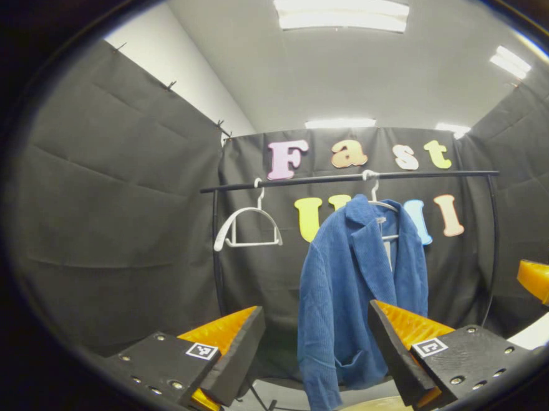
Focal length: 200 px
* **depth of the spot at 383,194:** 1.12 m
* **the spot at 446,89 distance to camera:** 1.35 m
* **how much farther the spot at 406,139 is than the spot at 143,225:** 0.42 m
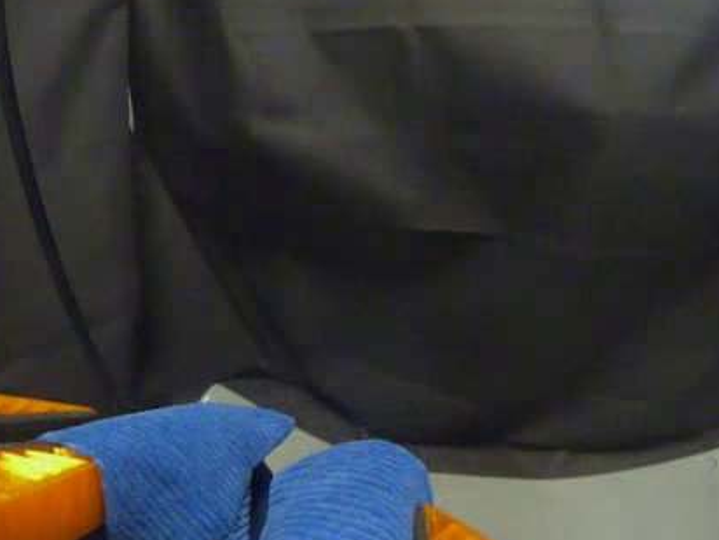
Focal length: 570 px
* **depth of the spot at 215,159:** 0.92 m
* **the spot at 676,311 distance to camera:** 0.81 m
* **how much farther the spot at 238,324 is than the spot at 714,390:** 0.25 m
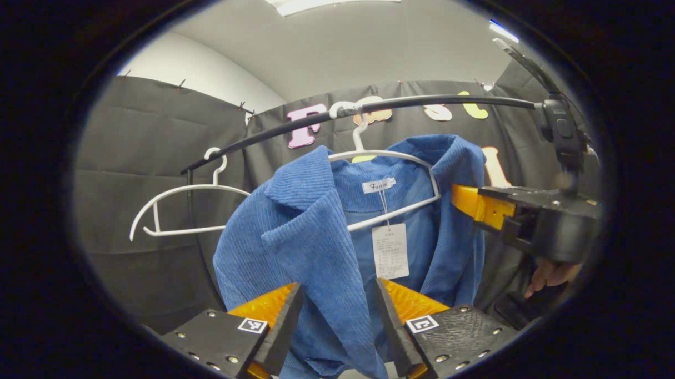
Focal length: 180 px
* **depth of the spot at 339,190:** 0.24 m
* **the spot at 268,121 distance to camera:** 1.25 m
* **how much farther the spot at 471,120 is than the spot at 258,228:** 0.65 m
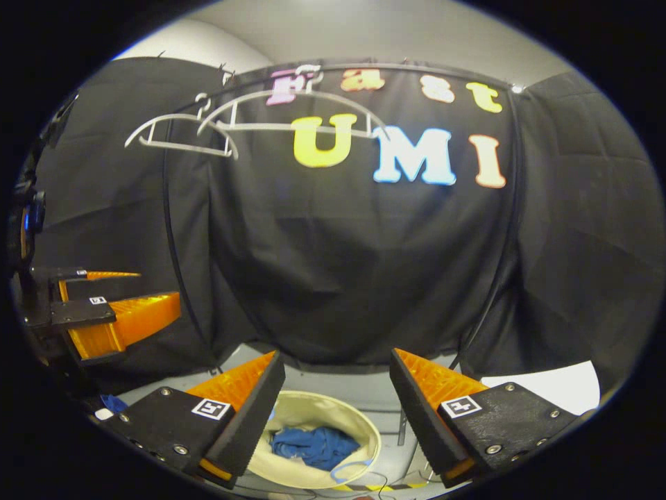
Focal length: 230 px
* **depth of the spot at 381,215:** 0.85 m
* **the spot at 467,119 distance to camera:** 0.72 m
